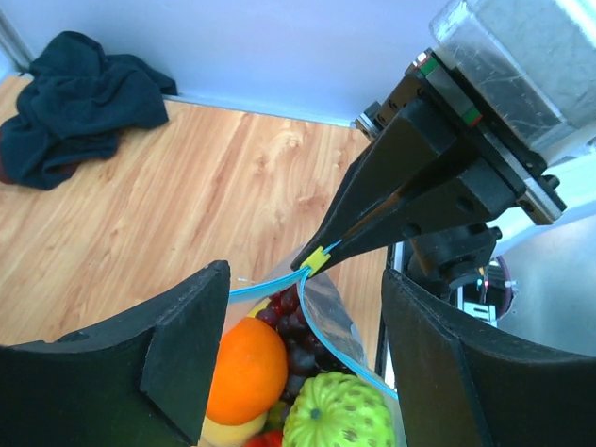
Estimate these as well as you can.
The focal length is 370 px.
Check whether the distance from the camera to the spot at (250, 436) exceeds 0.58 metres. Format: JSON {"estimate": false}
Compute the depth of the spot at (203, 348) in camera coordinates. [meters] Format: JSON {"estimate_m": 0.114}
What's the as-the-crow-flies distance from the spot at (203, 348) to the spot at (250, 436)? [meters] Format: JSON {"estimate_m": 0.214}
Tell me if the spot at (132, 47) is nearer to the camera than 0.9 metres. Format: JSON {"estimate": true}
